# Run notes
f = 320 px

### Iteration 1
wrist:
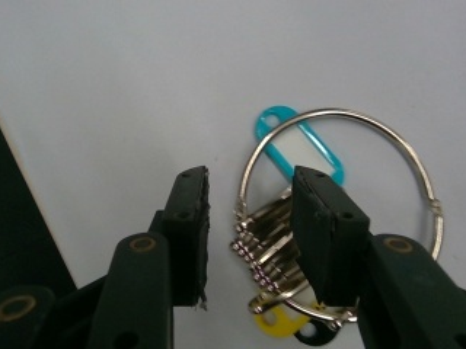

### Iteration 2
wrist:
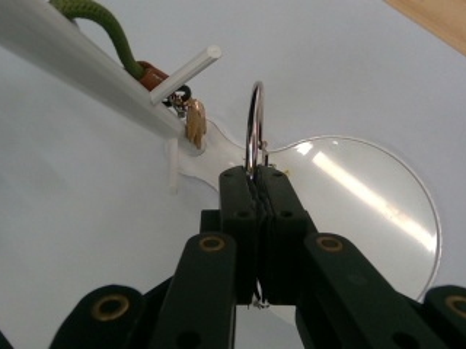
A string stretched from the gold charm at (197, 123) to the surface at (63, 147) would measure 17.5 cm.
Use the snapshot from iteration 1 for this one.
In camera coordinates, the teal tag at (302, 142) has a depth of 14.4 cm.
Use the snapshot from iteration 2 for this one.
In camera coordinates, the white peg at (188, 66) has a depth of 15.0 cm.
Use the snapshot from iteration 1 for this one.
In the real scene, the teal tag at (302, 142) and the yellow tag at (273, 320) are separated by 7.9 cm, point to point.
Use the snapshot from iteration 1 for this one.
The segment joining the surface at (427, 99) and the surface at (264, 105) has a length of 7.3 cm.
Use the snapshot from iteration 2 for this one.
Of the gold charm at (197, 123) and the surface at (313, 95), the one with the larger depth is the surface at (313, 95).
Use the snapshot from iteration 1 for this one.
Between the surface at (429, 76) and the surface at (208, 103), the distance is 10.1 cm.
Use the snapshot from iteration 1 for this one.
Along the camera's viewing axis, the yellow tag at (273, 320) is 13.6 cm out.
